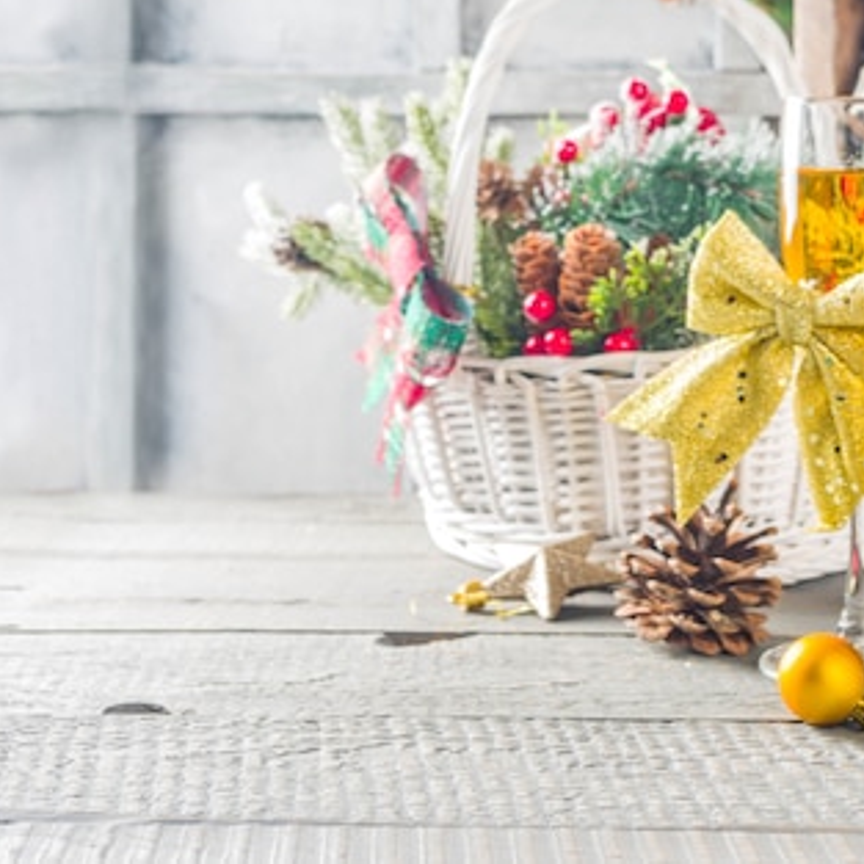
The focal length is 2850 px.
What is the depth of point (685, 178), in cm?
114.5
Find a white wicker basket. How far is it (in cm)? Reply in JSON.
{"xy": [558, 407], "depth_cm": 109.0}
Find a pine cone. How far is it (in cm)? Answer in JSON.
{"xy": [699, 581], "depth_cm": 99.4}
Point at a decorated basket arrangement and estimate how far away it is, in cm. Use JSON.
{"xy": [575, 280], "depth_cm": 110.3}
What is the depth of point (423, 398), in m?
1.10
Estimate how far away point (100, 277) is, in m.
1.64
